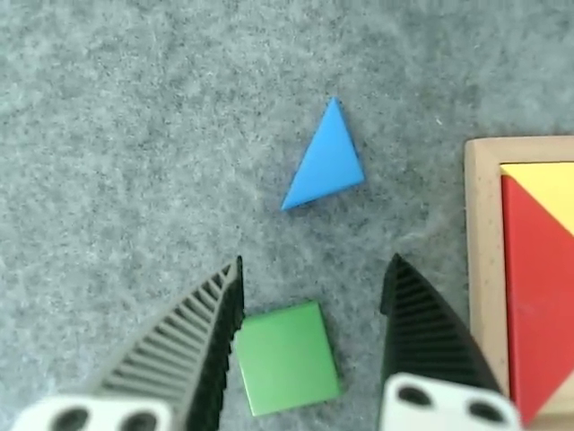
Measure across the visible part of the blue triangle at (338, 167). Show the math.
True span ≈ 2.4 cm
Edges: (305, 152), (363, 179)
Apparent span = √((363 − 305)² + (179 − 152)²) = 64 px
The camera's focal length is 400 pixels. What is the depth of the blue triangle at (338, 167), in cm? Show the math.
Distance = focal length × true span / apparent span = 400 × 2.4 / 64 = 15.0 cm
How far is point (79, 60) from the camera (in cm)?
16.1
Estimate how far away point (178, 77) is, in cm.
16.1
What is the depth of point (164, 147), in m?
0.160
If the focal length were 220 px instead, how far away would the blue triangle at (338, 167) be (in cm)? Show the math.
Distance = focal length × true span / apparent span = 220 × 2.4 / 64 = 8.2 cm
